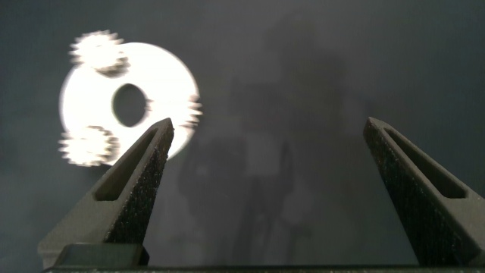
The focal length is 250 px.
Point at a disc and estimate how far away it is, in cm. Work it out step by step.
Pixel: (164, 76)
Edges: (60, 111), (198, 94)
Span in the image = √((198 - 60)² + (111 - 94)²) = 139 px
Physical span ≈ 15.6 cm
Distance from the camera = focal length × physical span / span in the image = 250 × 15.6 / 139 = 28.1 cm
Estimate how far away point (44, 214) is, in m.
0.28
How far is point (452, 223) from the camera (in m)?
0.07
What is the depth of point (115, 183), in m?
0.09
